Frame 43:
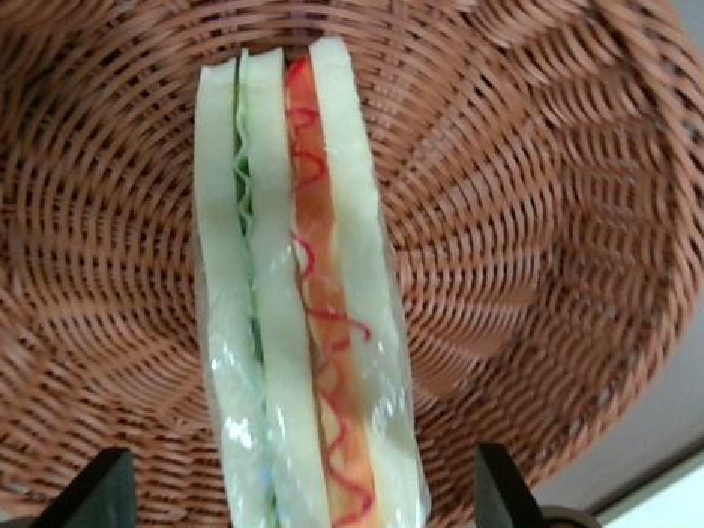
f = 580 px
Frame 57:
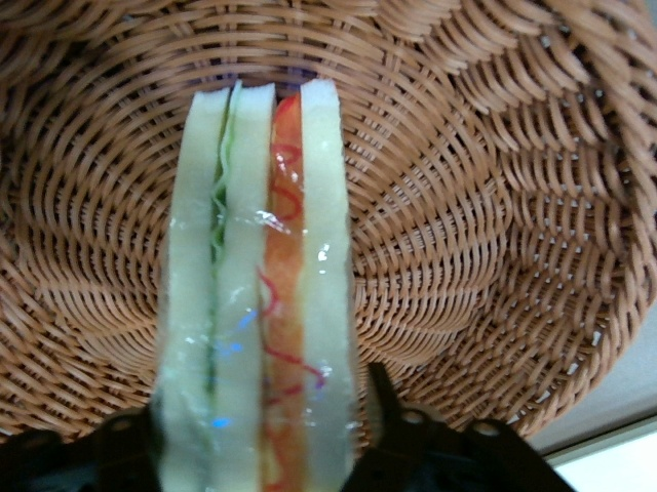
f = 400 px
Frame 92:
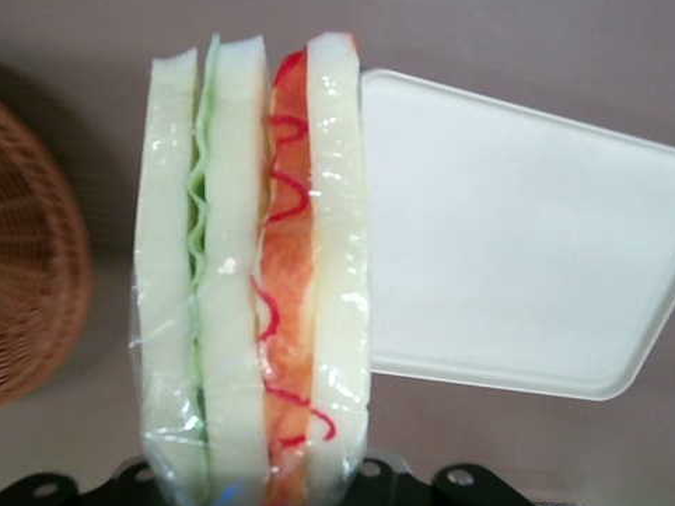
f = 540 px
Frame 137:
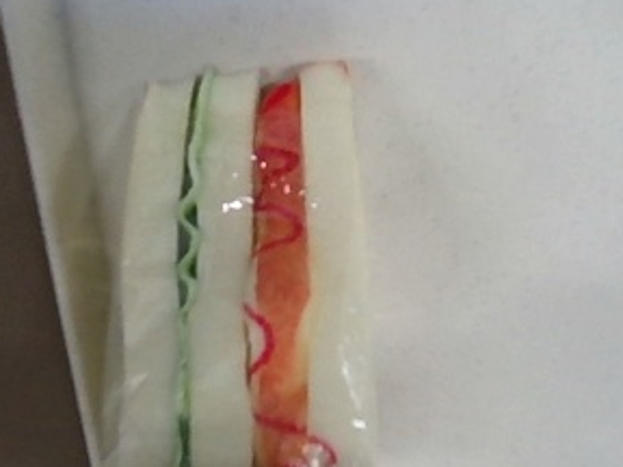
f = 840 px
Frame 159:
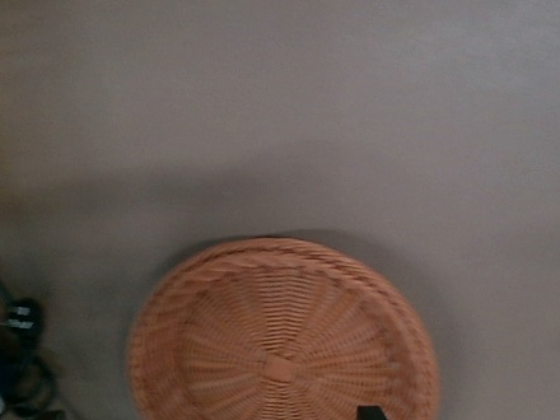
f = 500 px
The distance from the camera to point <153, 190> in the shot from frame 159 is 48.1 centimeters.
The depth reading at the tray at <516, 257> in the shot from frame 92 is 49.7 centimeters.
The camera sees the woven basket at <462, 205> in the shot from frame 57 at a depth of 16.4 centimeters.
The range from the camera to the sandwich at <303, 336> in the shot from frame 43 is 15.7 centimeters.
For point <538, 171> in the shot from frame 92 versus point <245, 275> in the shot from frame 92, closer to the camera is point <245, 275> in the shot from frame 92.
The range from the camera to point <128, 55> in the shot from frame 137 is 19.4 centimeters.
